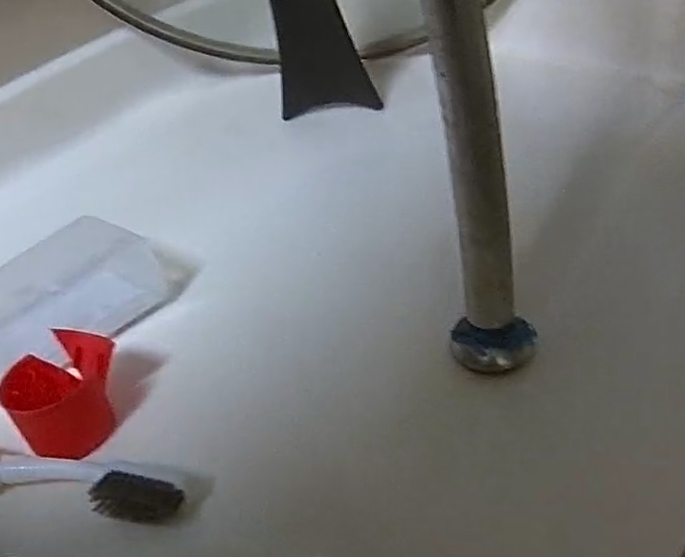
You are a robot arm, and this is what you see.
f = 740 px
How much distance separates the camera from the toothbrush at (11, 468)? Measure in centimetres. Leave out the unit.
23.4
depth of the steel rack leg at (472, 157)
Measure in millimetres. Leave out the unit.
206
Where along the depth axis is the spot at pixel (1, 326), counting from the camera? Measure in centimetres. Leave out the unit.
28.5
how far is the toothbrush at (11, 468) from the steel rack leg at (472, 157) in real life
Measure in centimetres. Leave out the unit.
18.1
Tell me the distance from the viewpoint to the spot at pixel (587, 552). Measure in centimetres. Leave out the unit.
18.1
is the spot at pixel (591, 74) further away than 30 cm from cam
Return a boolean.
true
